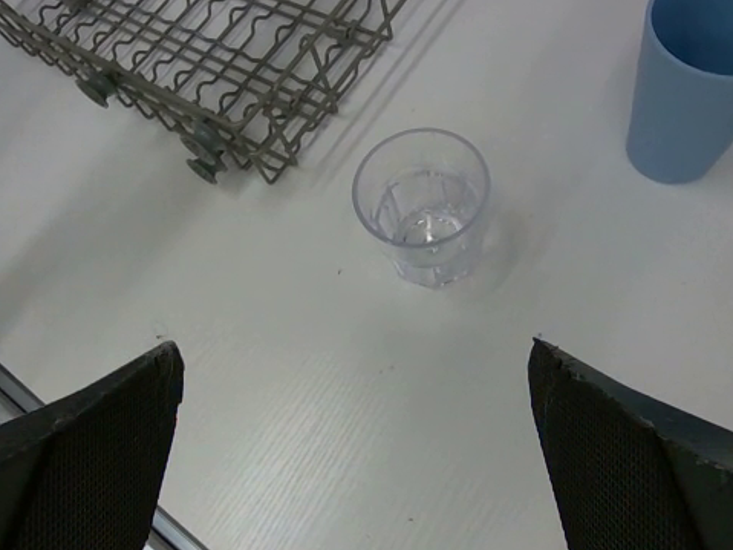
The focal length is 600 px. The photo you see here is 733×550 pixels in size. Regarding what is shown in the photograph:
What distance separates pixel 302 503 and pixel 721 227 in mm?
336

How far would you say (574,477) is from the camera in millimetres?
117

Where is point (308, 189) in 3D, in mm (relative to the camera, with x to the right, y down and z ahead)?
(-47, -69, 480)

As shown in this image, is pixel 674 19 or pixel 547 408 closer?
pixel 547 408

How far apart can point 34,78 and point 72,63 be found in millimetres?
100

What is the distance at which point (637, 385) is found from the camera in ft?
1.237

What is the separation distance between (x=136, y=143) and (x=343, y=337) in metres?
0.272

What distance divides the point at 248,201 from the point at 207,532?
24.8cm

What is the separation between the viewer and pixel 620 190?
42.8cm

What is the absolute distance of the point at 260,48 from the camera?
0.547 meters

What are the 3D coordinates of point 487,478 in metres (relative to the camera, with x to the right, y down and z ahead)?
(0.075, 0.127, 0.374)

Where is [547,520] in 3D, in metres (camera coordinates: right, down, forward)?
(0.108, 0.147, 0.359)

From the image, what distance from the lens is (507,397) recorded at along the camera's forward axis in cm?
39.0

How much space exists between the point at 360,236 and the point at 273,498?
195 mm

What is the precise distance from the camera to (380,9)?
1.763 feet

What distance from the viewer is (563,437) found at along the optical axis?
0.124m

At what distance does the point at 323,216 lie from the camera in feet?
1.532

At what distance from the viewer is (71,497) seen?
92 mm

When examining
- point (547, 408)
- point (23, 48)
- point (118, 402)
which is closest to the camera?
point (118, 402)

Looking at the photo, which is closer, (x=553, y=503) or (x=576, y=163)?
(x=553, y=503)

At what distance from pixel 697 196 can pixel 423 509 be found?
283mm

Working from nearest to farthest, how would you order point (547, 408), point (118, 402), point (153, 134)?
1. point (118, 402)
2. point (547, 408)
3. point (153, 134)

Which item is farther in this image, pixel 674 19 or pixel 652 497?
pixel 674 19
